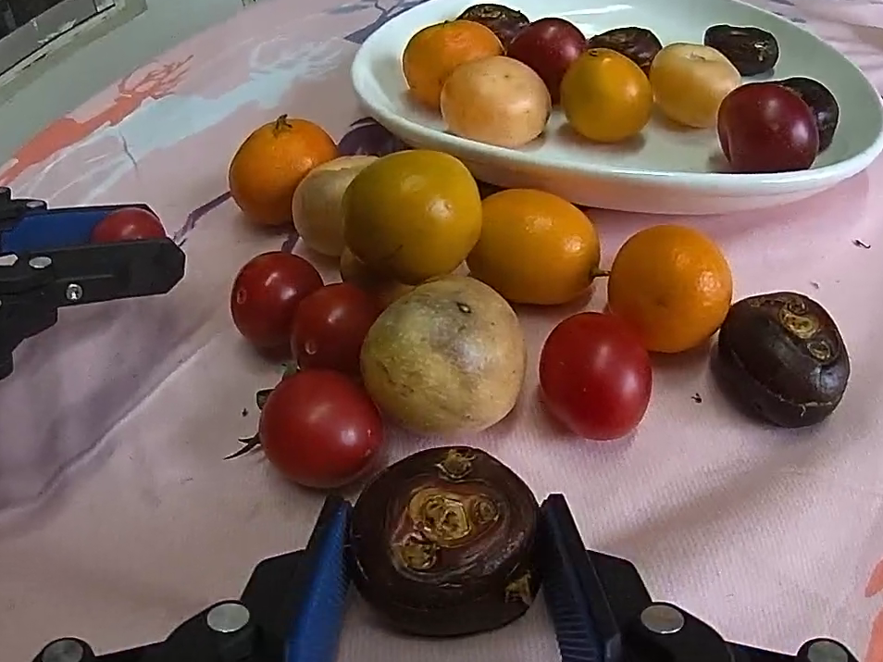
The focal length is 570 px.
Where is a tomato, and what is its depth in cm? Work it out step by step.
Position in the image: (595, 365)
Endpoints: (590, 438), (599, 313)
Apparent span = √((599 - 590)² + (438 - 313)²) = 125 px
Real span ≈ 3.1 cm
Distance = focal length · real span / apparent span = 570 · 3.1 / 125 = 14.1 cm
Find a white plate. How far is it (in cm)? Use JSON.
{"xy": [673, 177], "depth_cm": 15.3}
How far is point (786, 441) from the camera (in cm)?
13.3
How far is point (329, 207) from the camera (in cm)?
18.0
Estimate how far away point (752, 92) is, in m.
0.171
